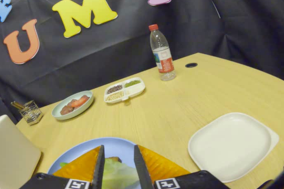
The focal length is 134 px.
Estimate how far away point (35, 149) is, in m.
0.257
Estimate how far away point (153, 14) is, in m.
0.703
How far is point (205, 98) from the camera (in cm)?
29.0
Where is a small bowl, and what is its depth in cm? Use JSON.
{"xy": [73, 104], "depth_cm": 54.2}
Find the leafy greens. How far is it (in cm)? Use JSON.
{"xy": [116, 178], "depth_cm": 14.5}
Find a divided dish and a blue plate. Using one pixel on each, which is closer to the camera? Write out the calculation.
Divided dish: pixel (124, 90), depth ≈ 51.0 cm
Blue plate: pixel (118, 145), depth ≈ 23.4 cm
Depths: 23.4 < 51.0
Closer to the camera: blue plate
